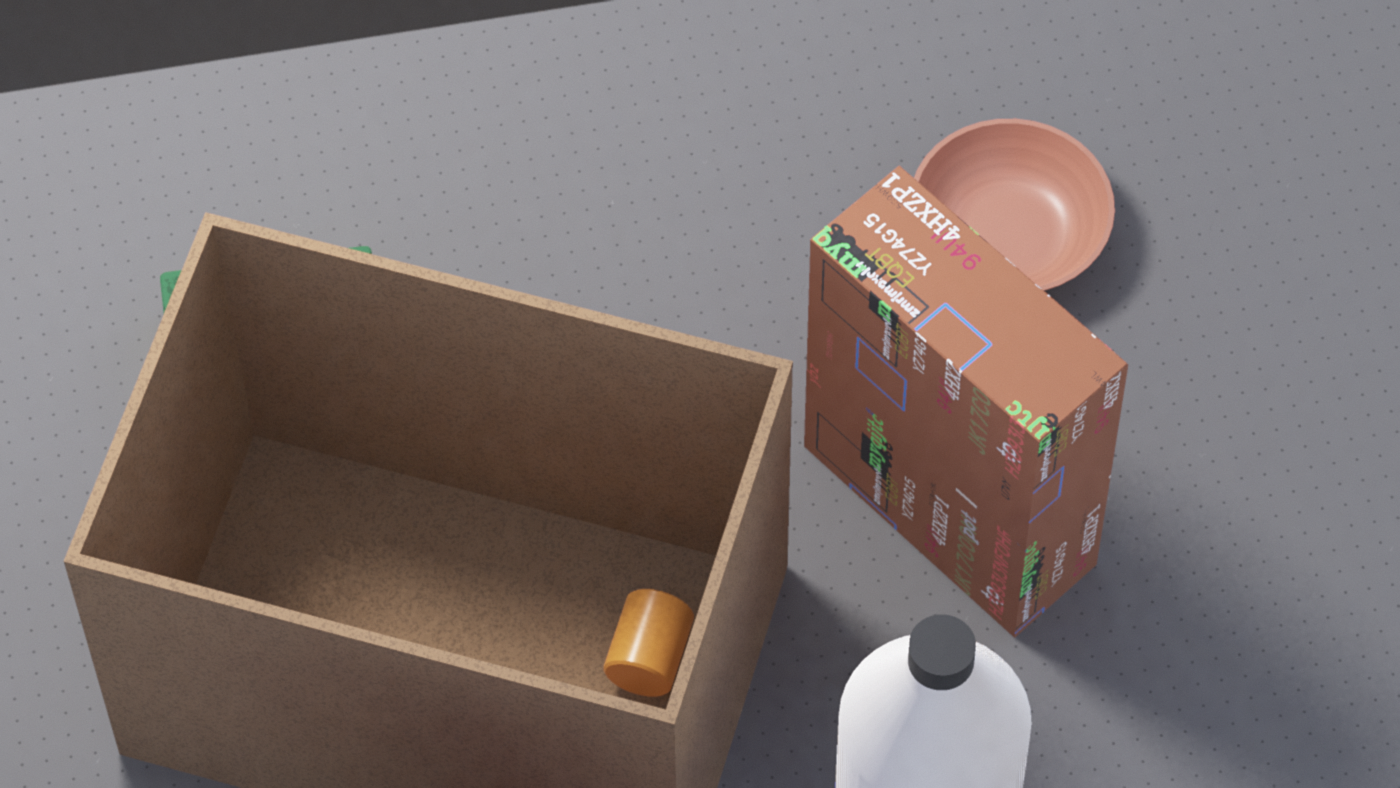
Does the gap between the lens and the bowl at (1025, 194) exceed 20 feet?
No
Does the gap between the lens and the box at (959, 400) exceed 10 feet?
No
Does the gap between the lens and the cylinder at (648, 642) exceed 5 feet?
Yes
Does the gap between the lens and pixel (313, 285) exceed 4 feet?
Yes
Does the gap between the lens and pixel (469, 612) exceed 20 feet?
No
